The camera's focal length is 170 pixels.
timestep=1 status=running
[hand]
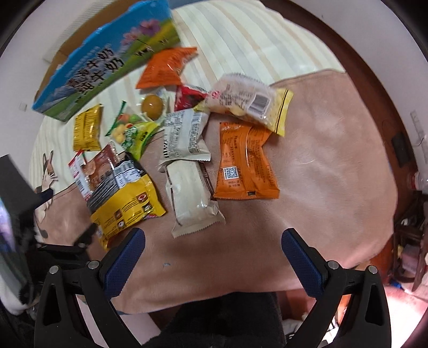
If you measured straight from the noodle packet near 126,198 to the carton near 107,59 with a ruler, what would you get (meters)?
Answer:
0.226 metres
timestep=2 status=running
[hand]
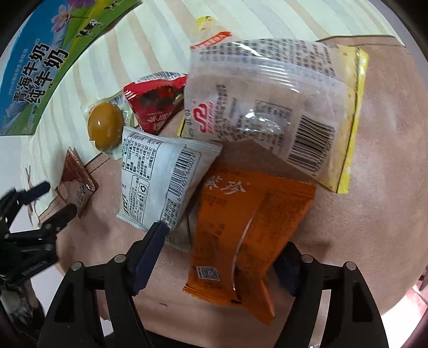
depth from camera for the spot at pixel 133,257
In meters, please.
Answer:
0.070 metres
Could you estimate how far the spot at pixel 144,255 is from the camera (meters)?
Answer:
0.074 metres
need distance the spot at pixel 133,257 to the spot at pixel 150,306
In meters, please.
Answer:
0.164 metres
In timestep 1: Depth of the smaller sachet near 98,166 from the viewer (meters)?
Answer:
0.233 metres
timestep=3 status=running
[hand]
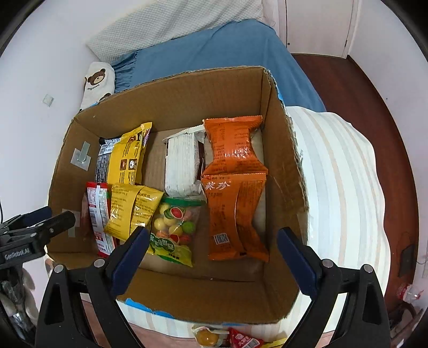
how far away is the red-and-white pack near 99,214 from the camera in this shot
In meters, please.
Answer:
0.200 metres
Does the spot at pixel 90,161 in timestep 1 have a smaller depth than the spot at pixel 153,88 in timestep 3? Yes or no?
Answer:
No
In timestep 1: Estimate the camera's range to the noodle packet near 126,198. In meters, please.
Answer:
0.225 metres
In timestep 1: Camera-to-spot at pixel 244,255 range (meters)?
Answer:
0.214 metres
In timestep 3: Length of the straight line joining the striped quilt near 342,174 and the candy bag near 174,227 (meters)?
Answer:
0.249 metres
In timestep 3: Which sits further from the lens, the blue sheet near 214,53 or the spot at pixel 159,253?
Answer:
The blue sheet near 214,53
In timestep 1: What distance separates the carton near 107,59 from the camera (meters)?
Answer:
0.166 metres
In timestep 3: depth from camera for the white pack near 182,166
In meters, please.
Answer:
0.205 metres
